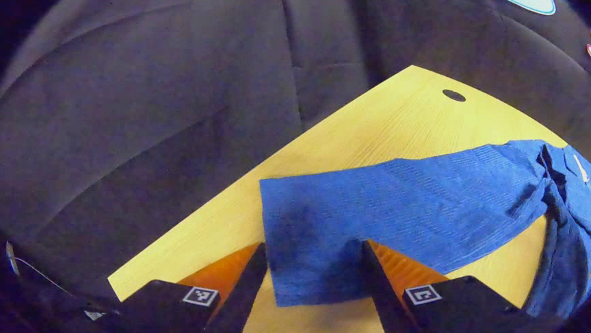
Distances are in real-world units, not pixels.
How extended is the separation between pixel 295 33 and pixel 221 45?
0.197 meters

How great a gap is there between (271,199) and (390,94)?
279 millimetres

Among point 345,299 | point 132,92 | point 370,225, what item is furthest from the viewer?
point 132,92

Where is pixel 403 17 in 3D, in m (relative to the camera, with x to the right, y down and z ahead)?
(0.254, -0.420, 0.368)

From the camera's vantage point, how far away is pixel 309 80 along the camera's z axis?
58.2 cm

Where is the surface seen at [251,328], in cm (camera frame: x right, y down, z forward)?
(-3.3, 12.6, 10.9)

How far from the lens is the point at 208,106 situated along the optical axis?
18.97 inches

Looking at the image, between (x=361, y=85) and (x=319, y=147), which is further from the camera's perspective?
(x=361, y=85)

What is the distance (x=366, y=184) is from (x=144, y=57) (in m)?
0.493

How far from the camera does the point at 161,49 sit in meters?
0.335

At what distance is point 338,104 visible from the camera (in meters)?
0.663

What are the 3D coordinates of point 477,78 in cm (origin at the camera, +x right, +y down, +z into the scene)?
(43.1, -24.6, 34.8)

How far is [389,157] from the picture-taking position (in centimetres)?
21.8

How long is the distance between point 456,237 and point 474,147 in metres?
0.167

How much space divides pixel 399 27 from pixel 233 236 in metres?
0.602

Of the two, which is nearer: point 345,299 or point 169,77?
point 345,299

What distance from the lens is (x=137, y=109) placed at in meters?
0.373

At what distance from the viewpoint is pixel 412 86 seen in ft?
1.143

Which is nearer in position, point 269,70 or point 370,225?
point 370,225

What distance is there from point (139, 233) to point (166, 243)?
521 millimetres

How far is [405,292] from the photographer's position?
7.1 centimetres

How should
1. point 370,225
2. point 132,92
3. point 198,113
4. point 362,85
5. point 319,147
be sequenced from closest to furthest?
point 370,225 → point 319,147 → point 132,92 → point 198,113 → point 362,85

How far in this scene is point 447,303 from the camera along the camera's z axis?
0.177ft
